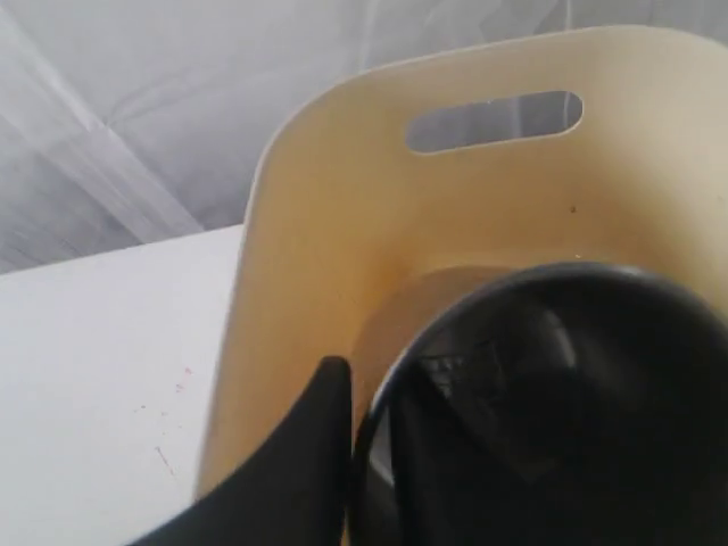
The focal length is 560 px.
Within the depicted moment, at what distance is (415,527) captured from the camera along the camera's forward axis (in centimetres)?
6.3

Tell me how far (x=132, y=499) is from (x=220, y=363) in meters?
0.19

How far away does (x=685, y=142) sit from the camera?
8.57 inches

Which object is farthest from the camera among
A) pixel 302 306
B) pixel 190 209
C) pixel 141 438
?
pixel 190 209

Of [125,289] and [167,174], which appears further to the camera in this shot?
[167,174]

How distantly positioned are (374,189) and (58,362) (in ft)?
0.80

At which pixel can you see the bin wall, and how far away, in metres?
[342,226], 0.258 metres

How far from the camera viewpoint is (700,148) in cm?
21.3

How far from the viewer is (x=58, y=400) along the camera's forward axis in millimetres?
345

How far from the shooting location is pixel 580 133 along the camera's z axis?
9.67 inches

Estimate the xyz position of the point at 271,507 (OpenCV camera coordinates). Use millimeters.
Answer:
(-11, 30, 66)

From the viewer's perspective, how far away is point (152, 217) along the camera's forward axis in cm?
48.3

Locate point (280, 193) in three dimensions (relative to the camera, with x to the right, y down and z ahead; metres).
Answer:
(-0.031, -0.020, 0.208)

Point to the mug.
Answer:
[546, 398]

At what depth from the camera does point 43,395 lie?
350 mm

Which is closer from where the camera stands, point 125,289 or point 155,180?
point 125,289

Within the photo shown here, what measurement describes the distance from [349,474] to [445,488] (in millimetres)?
13

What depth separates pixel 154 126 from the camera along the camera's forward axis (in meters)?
0.40

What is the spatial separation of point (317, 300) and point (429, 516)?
6.78 inches
